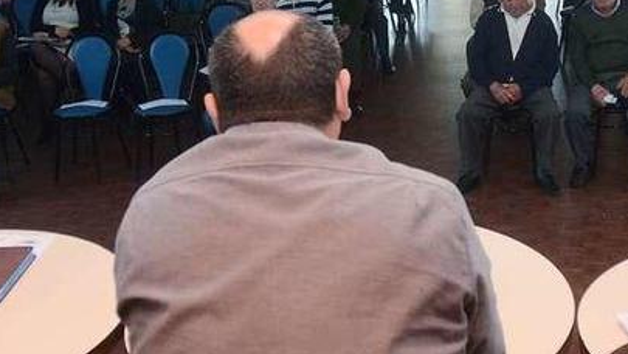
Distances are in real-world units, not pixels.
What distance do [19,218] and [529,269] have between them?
3810 millimetres

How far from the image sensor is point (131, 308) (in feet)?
4.72

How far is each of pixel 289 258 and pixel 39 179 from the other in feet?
16.7

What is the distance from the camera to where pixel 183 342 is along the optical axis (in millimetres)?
1367

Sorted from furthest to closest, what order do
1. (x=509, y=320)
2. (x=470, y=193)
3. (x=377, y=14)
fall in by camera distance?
(x=377, y=14) > (x=470, y=193) > (x=509, y=320)

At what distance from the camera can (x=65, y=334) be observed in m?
2.14

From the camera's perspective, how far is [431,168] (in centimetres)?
595

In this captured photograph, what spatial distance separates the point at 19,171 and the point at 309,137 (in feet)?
17.1

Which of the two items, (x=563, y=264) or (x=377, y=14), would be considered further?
(x=377, y=14)

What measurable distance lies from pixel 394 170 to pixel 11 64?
17.2 ft

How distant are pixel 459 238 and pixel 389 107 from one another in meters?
5.91

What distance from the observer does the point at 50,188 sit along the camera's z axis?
6026mm

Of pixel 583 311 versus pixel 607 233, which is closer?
pixel 583 311

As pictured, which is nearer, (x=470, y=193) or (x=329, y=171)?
(x=329, y=171)

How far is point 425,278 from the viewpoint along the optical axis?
1368 millimetres

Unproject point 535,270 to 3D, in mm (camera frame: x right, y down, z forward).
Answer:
(483, 204, 2328)

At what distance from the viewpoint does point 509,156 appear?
6087 mm

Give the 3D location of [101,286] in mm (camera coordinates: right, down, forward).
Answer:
(-463, 239, 2364)

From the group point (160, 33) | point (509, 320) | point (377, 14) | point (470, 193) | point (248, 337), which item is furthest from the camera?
point (377, 14)

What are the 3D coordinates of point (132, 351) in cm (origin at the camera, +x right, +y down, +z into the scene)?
(-24, 23, 144)

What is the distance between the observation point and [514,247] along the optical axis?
2459mm

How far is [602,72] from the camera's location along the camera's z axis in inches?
227

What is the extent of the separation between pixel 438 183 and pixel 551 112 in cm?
421
